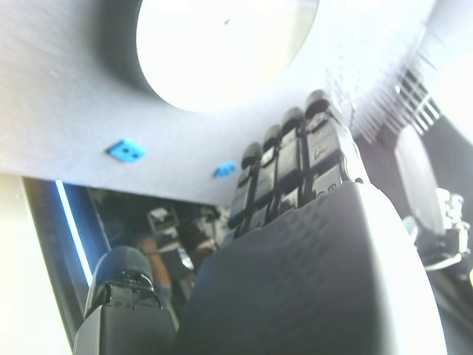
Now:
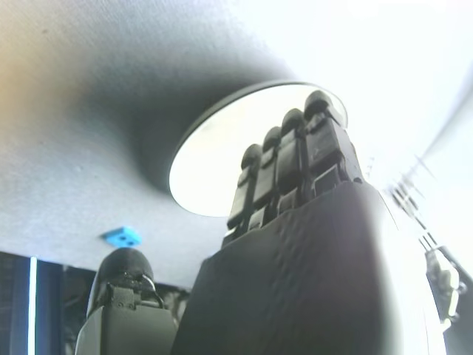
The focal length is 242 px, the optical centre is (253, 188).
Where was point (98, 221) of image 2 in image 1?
[97, 134]
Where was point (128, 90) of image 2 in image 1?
out of view
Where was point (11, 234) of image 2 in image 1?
[22, 156]
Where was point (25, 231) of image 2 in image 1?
[34, 151]
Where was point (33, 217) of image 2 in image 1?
[34, 135]
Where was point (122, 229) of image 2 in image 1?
[122, 141]
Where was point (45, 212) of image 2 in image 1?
[43, 128]
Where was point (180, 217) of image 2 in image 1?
[175, 124]
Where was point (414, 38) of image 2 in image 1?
out of view
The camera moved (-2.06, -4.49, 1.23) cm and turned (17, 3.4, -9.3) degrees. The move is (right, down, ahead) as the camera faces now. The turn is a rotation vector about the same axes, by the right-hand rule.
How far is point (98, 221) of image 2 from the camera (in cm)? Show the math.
Match in image 1: (97, 134)
Lens distortion: small
Without the rotation = (97, 134) rotated by (-17, -3.4, 9.3) degrees = (87, 180)
Disparity in y = 180 - 221 = -41 px
Pixels from centre = 180 - 188 = -8 px
Depth = (focal length * move down - pixels from centre * move ahead) / disparity = (242 * (-4.49) - (-8) * 1.23) / (-41) = (-1086.58 - (-9.84)) / (-41) = -1076.74 / (-41) = 26.3 cm
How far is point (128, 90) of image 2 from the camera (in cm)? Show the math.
Match in image 1: out of view, so can't triangulate
Estimated depth ≈ 15.9 cm
